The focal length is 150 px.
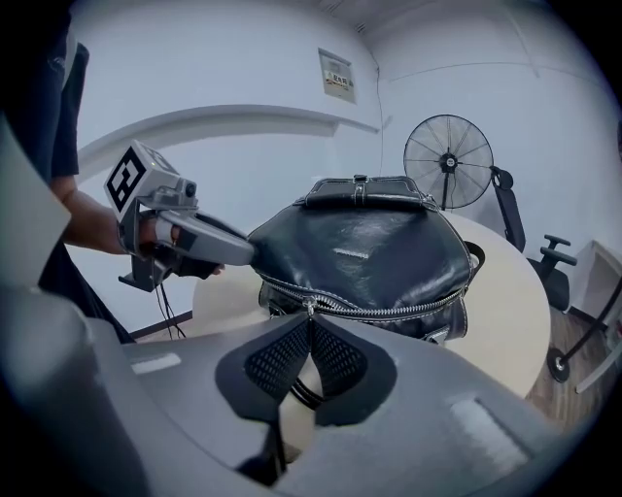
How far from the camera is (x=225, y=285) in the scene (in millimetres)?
250

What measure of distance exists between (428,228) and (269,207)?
1084mm

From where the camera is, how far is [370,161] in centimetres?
142.6

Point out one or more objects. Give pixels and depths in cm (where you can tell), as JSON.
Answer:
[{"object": "silver zipper", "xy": [389, 313], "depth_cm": 9.9}, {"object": "standing fan", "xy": [447, 155]}]

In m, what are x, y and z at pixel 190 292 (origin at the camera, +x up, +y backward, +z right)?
(-0.372, -0.914, -0.937)

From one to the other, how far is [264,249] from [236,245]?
3.4 cm

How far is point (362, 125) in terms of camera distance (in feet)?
3.970

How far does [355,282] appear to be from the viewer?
0.428 feet

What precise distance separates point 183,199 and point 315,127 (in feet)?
4.388

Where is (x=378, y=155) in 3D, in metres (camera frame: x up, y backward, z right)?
(1.006, -1.427, 0.758)

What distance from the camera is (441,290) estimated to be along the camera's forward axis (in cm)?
9.3

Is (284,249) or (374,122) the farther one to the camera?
(374,122)

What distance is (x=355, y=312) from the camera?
109mm

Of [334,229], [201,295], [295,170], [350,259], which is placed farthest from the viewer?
[295,170]

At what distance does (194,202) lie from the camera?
0.166m

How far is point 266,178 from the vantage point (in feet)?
3.308

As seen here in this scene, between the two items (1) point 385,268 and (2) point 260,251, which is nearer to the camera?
(1) point 385,268

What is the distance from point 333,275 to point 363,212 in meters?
0.116
